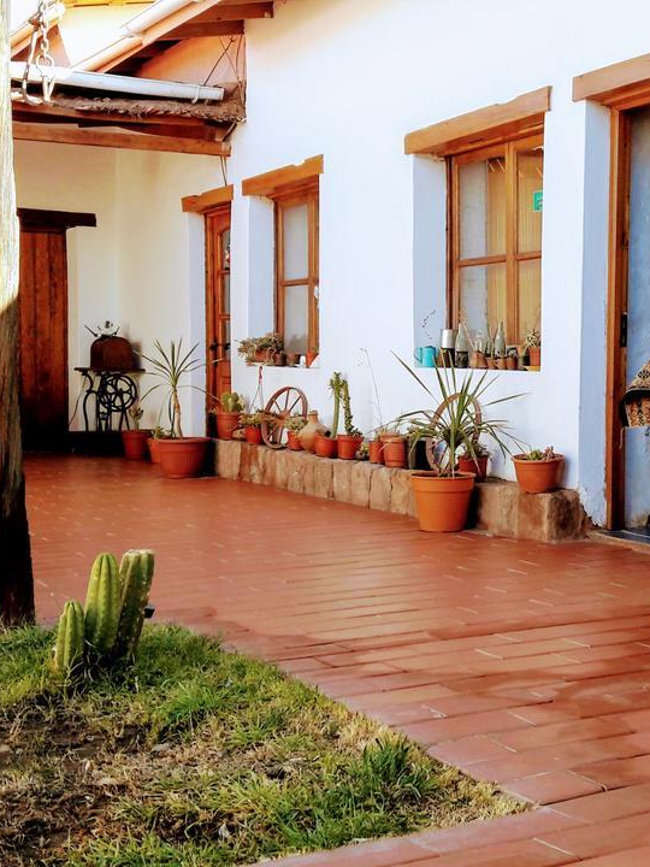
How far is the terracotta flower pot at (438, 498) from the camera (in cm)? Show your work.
Edge pixels: (410, 489), (474, 489)
True size: about 29.3 cm
Size in pixels = 474 - 410 = 64 px
Focal length: about 1260 px
Distance = focal length * true size / size in pixels = 1260 * 29.3 / 64 = 576.8 cm
